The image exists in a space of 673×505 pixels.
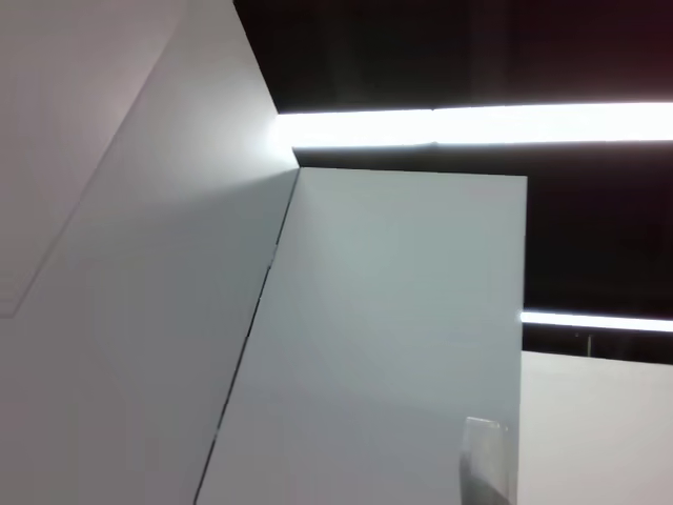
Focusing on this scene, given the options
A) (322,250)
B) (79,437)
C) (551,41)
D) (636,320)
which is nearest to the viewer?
(79,437)

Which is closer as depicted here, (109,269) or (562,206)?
(109,269)

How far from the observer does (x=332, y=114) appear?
12.089ft

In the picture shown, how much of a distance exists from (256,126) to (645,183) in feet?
9.671

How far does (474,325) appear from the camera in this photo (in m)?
0.954

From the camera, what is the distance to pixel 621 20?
2.646 m

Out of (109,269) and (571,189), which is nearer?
(109,269)

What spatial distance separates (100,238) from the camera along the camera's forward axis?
0.668 metres

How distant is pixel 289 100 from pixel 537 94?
1.478 metres

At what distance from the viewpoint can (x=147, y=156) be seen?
29.69 inches

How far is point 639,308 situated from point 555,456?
1394 mm

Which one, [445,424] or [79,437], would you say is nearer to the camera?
[79,437]

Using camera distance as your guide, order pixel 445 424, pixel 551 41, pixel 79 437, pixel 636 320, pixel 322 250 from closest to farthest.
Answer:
pixel 79 437, pixel 445 424, pixel 322 250, pixel 551 41, pixel 636 320

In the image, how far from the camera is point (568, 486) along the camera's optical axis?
3.452 metres

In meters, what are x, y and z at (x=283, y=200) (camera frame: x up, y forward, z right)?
(0.101, 1.177, -0.085)

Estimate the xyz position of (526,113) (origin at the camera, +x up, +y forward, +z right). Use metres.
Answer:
(0.692, 3.139, 0.957)

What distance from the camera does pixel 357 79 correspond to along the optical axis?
3.557 meters

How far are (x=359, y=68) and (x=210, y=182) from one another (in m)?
2.737

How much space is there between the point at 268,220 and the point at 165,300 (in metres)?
0.354

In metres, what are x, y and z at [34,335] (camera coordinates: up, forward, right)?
(-0.071, 0.577, -0.263)

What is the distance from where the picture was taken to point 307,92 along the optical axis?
3819 mm

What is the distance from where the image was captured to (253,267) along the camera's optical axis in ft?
3.413

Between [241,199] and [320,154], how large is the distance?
122.13 inches
